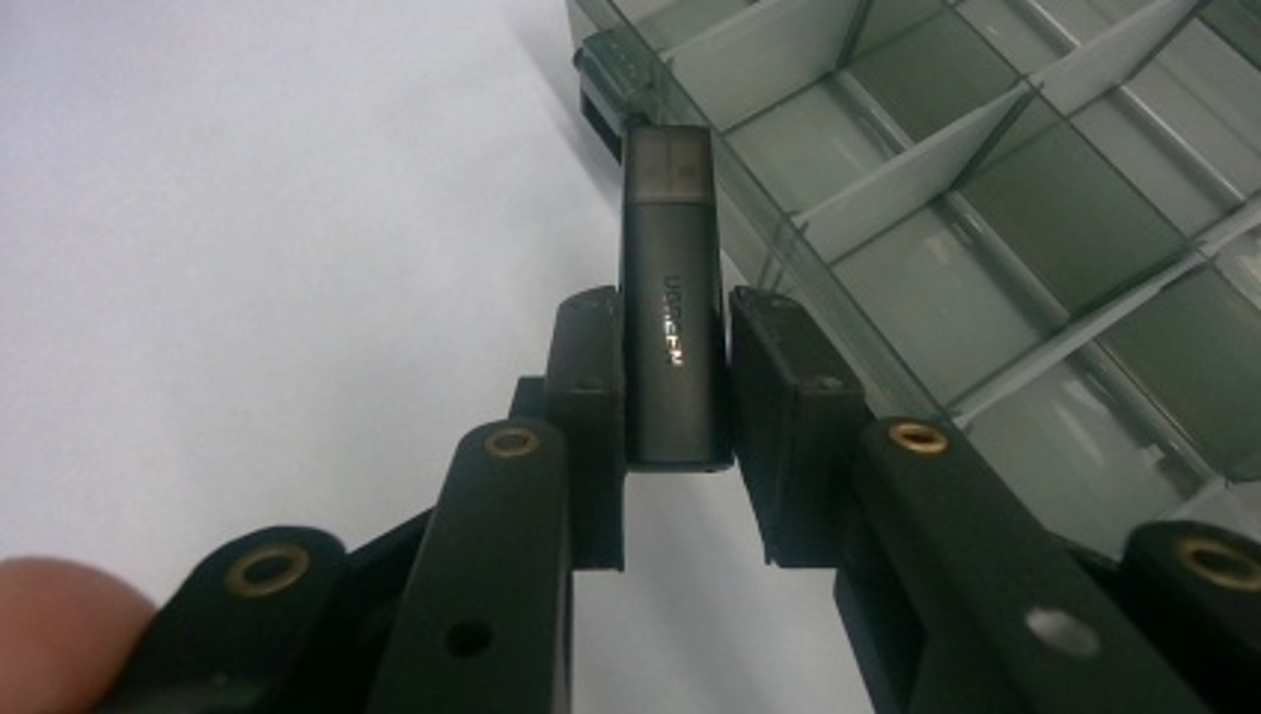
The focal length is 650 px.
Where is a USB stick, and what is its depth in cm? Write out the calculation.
Position in the image: (676, 316)
Opposite edges: (627, 300), (719, 297)
Span in pixels = sqrt((719 - 627)^2 + (300 - 297)^2) = 92 px
Actual span ≈ 1.4 cm
Depth = focal length * actual span / span in pixels = 650 * 1.4 / 92 = 9.9 cm
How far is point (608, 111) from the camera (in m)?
0.16
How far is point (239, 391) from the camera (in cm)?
16.4
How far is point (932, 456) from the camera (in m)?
0.07
